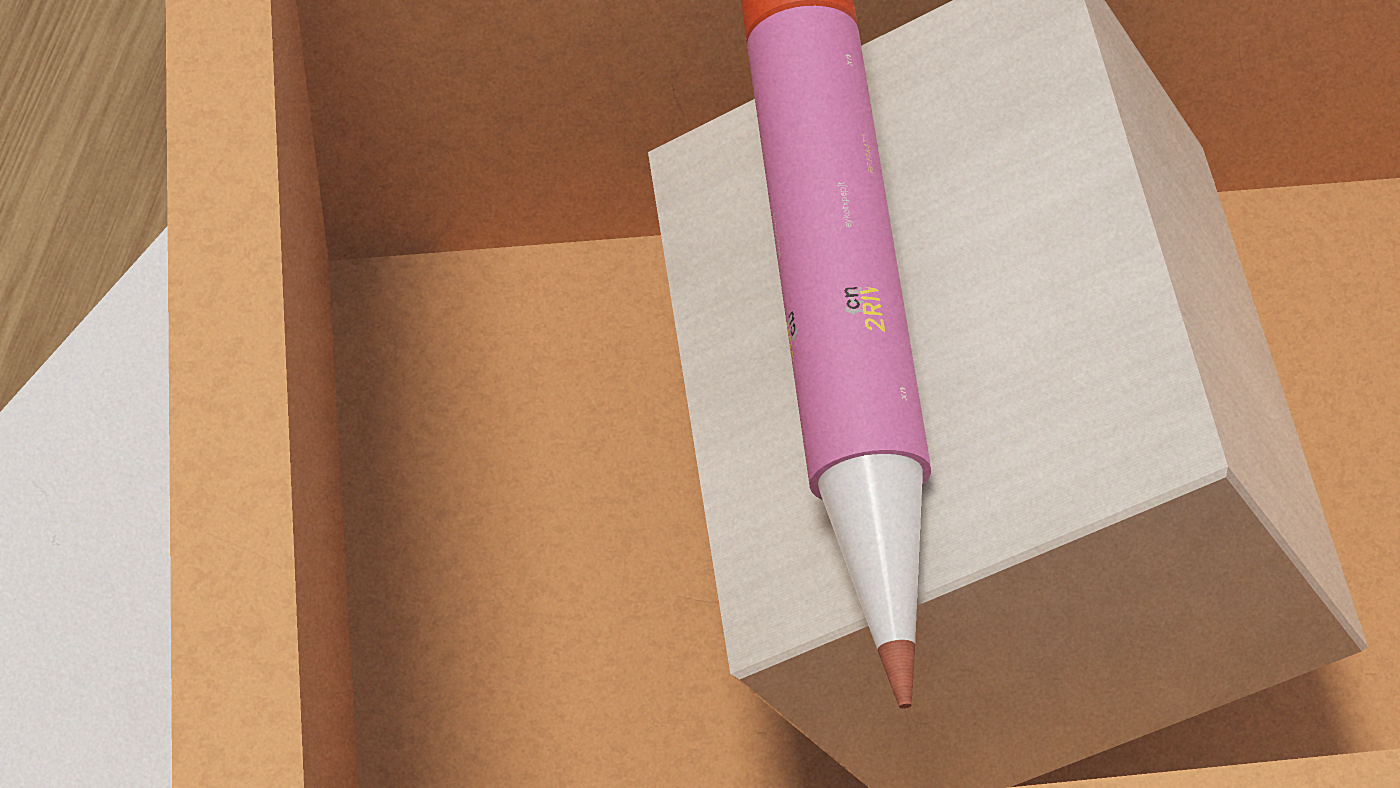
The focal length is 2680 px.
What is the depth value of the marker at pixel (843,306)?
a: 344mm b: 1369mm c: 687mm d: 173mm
a
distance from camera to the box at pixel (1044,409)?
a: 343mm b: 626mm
a
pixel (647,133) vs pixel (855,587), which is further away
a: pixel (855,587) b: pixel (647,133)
b
